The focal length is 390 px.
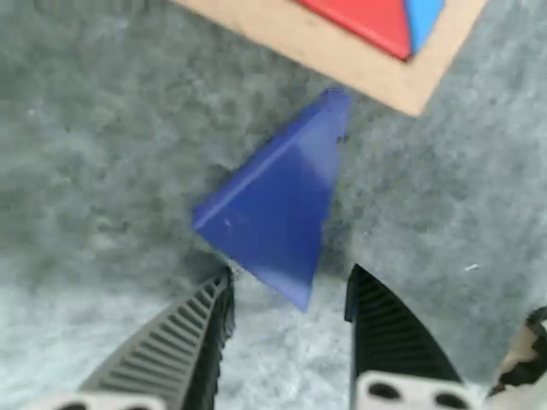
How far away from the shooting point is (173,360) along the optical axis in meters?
0.081

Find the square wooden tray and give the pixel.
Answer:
(359, 72)

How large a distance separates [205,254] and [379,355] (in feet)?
0.189

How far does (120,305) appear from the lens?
120 mm

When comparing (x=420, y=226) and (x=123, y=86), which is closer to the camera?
(x=123, y=86)

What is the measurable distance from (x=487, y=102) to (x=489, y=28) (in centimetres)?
2.1

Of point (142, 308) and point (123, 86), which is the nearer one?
point (123, 86)

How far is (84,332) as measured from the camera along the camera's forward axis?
0.122 metres

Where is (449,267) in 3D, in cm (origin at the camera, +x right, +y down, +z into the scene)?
(6.4, 2.3, 13.5)

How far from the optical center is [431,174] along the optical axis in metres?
0.118

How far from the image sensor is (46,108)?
0.081 m

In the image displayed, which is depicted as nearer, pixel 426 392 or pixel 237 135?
pixel 426 392

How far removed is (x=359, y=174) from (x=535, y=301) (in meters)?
0.097

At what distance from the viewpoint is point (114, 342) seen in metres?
0.129

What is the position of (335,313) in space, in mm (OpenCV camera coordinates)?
(25, 40, 135)

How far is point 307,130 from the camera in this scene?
9.7 cm

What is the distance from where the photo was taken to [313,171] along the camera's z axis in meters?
0.104

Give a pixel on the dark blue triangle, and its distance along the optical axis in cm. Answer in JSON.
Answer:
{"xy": [278, 209], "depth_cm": 10.6}

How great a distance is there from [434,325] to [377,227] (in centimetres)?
5.2
